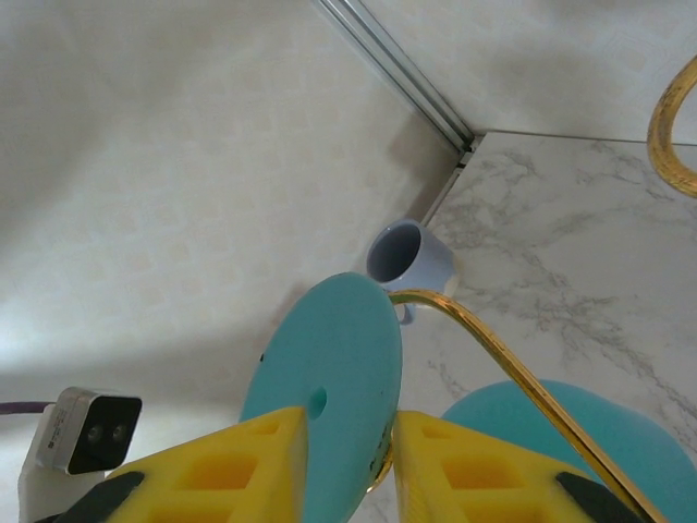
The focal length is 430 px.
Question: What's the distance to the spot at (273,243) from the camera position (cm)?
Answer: roughly 61.7 cm

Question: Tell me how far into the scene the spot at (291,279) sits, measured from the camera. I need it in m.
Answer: roughly 0.650 m

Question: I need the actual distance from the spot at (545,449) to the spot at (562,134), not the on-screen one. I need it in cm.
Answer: roughly 50.3 cm

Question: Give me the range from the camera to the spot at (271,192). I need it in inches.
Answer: roughly 23.4 in

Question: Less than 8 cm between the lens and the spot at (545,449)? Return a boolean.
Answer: false

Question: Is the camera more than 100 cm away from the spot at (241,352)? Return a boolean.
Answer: false

